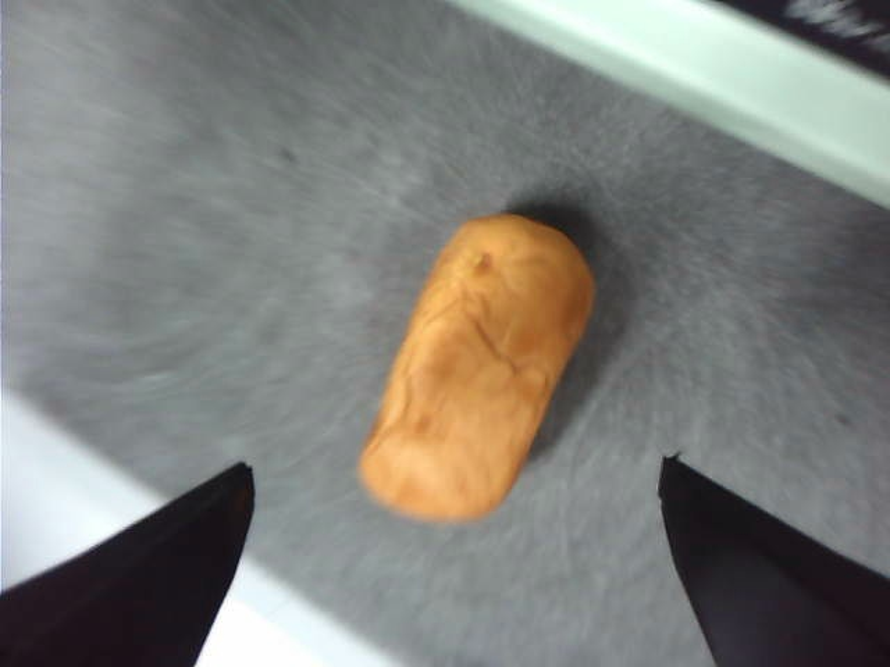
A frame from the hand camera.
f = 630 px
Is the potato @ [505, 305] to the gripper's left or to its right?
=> right
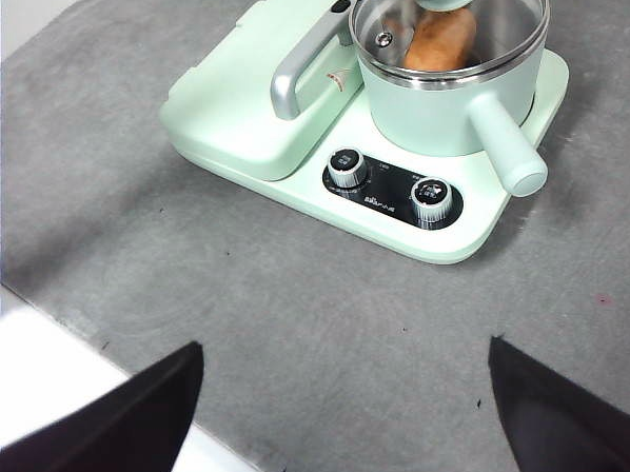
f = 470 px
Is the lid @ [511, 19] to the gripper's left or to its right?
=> right
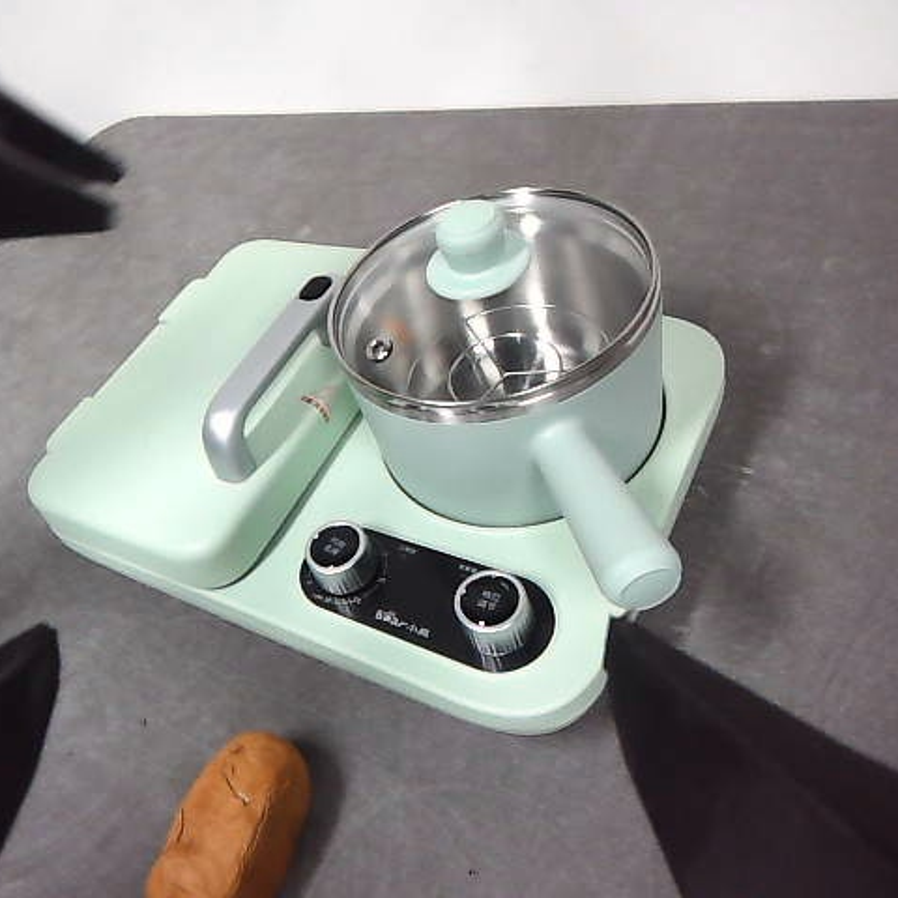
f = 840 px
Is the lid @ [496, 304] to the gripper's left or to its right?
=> right
